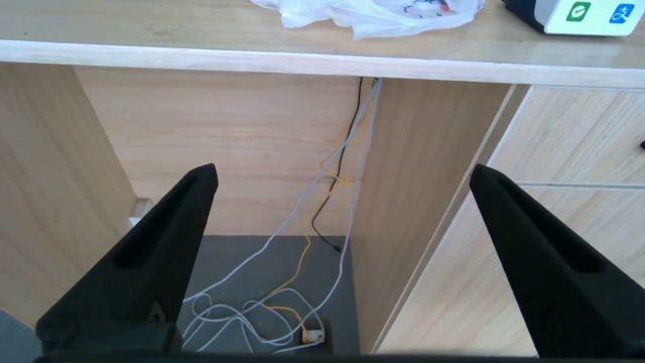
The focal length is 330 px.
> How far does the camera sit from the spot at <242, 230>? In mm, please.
1317 mm.
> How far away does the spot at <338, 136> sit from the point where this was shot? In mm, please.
993 mm.
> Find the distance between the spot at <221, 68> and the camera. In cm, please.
30.8 cm.
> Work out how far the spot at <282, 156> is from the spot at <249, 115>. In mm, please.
173 mm.
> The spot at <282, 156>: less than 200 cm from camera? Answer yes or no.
Yes.
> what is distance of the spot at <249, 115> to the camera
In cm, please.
93.8 cm.
